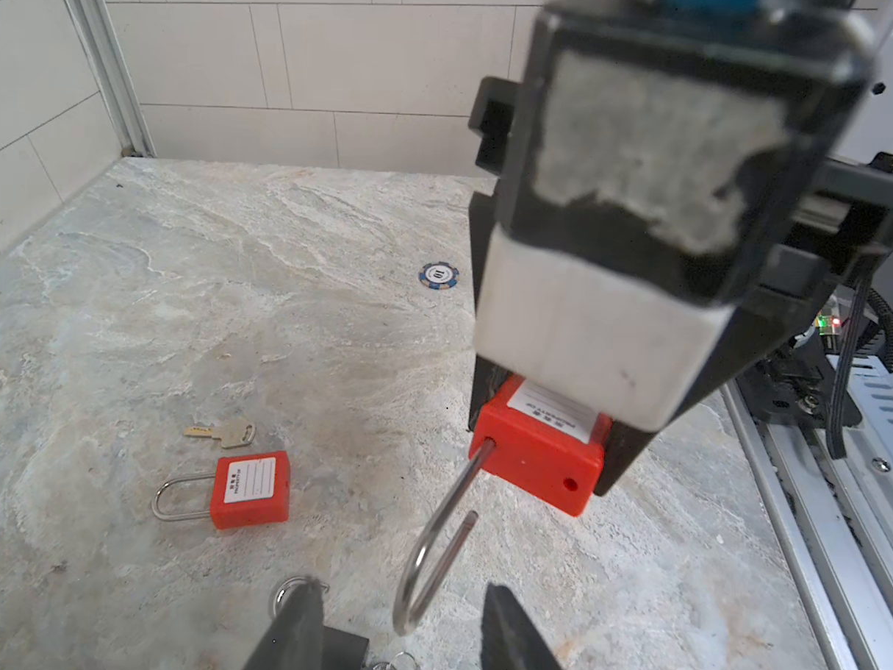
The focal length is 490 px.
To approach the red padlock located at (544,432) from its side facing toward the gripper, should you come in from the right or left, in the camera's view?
Left.
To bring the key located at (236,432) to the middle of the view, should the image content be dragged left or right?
Right.
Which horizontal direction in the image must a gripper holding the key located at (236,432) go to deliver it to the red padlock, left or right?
Right.
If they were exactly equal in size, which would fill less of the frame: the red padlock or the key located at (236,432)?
The key.
